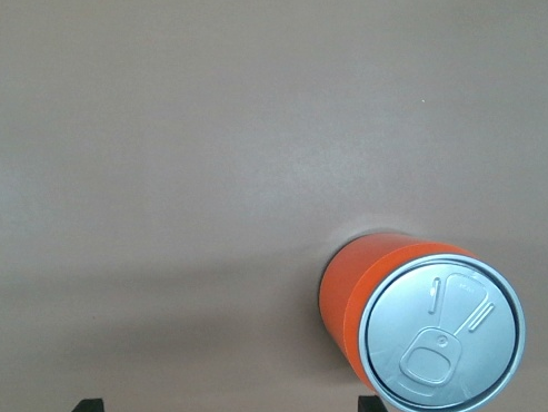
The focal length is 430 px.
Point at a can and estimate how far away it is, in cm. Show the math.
Pixel: (425, 320)
Opposite edges: (369, 385), (472, 253)
Size in the image = √((472 − 369)² + (385 − 253)²) = 167 px
Physical size ≈ 16.2 cm
Distance from the camera = focal length × physical size ÷ size in the image = 430 × 16.2 ÷ 167 = 41.7 cm
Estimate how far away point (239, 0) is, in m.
0.580
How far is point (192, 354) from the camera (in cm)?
62.6
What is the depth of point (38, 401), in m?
0.630
